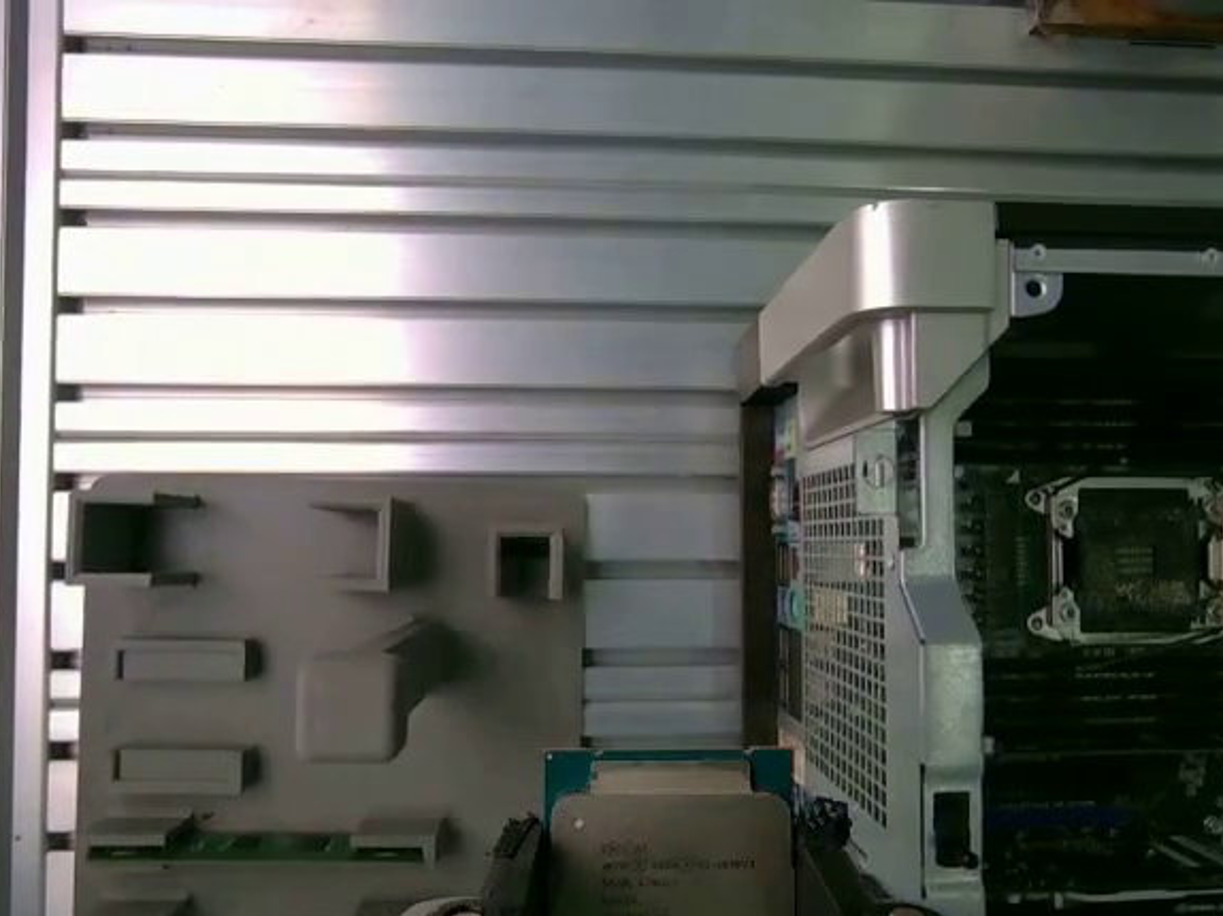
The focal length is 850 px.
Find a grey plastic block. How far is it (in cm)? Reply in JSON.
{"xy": [216, 661], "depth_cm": 35.9}
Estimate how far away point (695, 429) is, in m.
0.393
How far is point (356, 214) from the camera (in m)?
0.386
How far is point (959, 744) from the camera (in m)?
0.222
